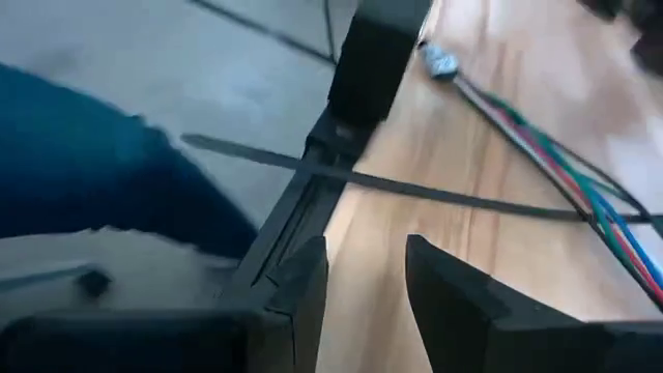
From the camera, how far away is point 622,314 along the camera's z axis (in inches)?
5.22

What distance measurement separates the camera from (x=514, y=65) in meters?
0.24

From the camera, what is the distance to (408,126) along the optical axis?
0.17 meters

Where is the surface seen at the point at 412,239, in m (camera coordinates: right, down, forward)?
(0.025, 0.016, 0.103)

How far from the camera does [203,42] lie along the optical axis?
1.20 meters

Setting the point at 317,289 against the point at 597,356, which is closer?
the point at 597,356

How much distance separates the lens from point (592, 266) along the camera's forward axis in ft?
0.47

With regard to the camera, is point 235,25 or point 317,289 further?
point 235,25

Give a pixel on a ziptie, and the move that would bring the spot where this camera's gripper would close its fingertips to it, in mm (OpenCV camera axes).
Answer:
(435, 192), offset (34, -17, 35)

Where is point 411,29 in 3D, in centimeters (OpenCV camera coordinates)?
(2.8, -5.5, 11.6)

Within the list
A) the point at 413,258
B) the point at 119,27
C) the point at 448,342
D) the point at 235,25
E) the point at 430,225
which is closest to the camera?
the point at 448,342

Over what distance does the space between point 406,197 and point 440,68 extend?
10.0 cm

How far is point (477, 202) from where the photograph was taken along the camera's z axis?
147 millimetres

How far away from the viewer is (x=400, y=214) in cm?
13.3

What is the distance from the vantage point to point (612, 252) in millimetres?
150

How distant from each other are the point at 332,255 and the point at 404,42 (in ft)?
0.26

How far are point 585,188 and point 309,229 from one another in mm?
149
